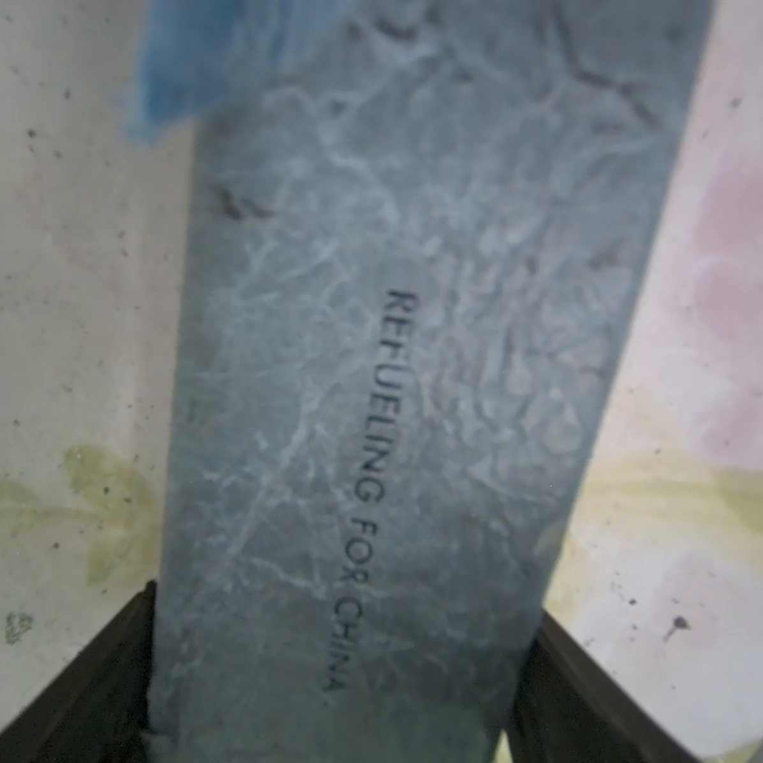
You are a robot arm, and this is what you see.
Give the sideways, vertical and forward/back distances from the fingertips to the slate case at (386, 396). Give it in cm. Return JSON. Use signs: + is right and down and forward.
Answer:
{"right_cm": 0.9, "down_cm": -5.6, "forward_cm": -0.6}
